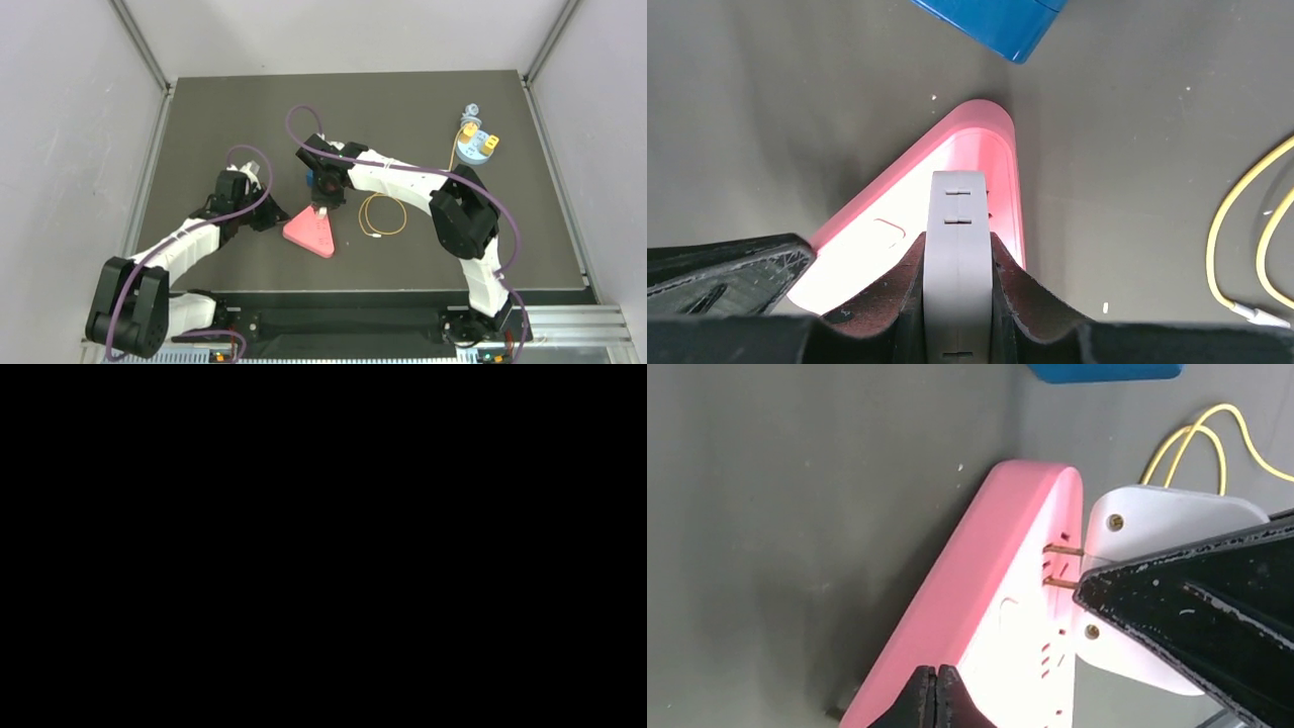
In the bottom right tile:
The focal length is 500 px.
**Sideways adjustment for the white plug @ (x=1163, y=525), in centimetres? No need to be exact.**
7 centimetres to the right or so.

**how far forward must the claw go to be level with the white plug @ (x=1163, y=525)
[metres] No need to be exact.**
Something like 0.04 metres.

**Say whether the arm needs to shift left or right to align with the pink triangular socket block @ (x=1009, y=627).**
Right, that's it.

